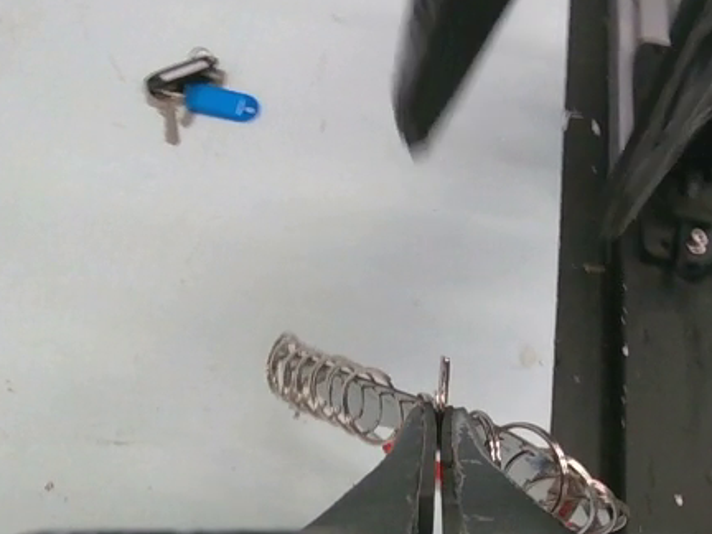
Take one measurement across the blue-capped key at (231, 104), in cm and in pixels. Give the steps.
Actual size ≈ 4.7 cm
Edge pixels: (185, 95), (258, 110)
Apparent size = √((258 - 185)² + (110 - 95)²) = 75 px
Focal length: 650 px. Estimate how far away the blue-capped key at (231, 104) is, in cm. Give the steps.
Depth = focal length · actual size / apparent size = 650 · 4.7 / 75 = 40.7 cm
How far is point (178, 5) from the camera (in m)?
0.455
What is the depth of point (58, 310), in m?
0.347
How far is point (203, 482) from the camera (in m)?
0.319
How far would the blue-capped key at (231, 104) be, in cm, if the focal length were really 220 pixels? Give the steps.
Depth = focal length · actual size / apparent size = 220 · 4.7 / 75 = 13.8 cm
